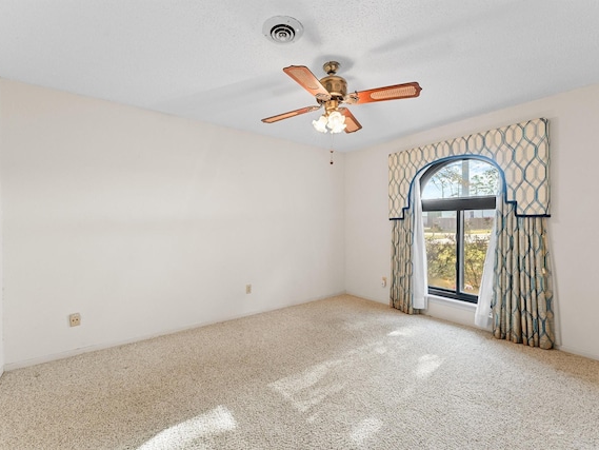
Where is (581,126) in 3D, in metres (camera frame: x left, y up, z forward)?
(-2.34, 0.81, 2.58)

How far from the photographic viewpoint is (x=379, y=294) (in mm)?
4288

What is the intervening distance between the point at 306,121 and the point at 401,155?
4.45ft

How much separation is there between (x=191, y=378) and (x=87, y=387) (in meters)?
0.69

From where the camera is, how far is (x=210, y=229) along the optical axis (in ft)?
11.2

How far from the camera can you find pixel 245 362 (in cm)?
252

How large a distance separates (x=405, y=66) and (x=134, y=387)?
295cm

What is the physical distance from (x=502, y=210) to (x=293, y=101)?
7.46 feet

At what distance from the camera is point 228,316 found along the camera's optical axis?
11.7ft

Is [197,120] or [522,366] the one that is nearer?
[522,366]

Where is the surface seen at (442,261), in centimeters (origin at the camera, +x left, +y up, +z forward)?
(-179, -46, 385)

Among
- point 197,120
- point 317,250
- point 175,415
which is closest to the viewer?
point 175,415

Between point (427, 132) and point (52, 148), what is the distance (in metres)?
3.78

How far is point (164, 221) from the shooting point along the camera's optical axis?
3108 mm

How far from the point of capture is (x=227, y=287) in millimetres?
3569

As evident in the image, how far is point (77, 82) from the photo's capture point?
2396 mm

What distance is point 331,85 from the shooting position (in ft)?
6.91

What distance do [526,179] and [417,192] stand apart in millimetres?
1150

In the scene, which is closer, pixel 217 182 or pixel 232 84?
pixel 232 84

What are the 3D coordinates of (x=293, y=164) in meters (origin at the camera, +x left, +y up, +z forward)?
(0.09, 0.82, 4.17)

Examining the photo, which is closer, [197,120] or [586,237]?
[586,237]

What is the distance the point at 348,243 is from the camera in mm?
4725

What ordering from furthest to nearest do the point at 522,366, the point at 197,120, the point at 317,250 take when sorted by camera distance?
1. the point at 317,250
2. the point at 197,120
3. the point at 522,366
